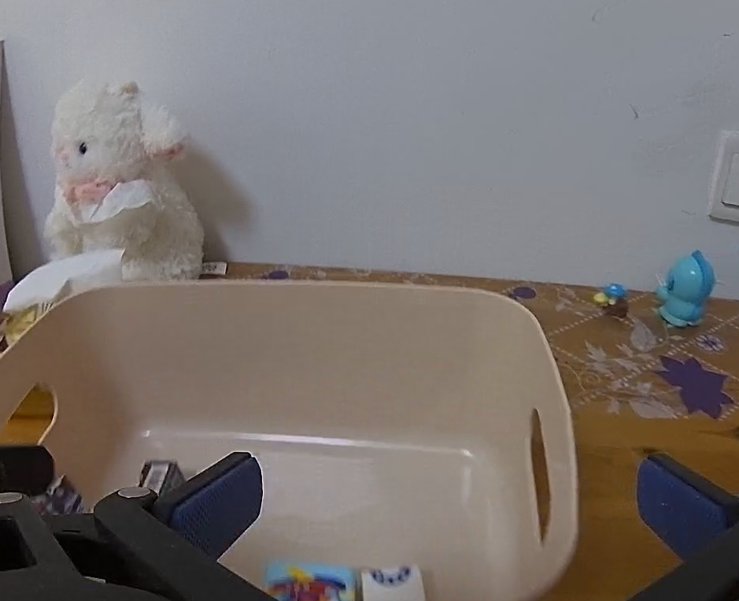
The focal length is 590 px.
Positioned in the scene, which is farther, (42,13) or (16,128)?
(16,128)

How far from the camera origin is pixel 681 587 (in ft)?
0.194

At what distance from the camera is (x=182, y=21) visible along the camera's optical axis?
1.723 feet

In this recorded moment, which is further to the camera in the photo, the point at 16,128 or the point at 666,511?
the point at 16,128

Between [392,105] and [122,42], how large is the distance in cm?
30.5

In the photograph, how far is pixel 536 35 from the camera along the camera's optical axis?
0.467m

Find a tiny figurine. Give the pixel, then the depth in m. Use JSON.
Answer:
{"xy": [614, 302], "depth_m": 0.518}

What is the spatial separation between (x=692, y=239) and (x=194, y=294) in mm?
465

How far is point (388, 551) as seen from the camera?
31.8 centimetres

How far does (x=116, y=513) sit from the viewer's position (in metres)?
0.085

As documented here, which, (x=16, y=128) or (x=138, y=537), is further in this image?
(x=16, y=128)

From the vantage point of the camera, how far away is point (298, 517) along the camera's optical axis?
0.344 metres

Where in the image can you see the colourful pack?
[309,585]

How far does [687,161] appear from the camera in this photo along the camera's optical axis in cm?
48.8

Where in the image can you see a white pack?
[393, 590]

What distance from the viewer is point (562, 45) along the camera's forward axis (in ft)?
1.530

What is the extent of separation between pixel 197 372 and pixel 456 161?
1.022ft

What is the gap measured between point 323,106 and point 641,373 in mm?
380

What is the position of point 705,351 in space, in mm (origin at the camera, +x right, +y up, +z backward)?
(300, -45, -465)

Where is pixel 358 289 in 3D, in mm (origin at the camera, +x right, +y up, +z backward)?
(-7, 6, -343)
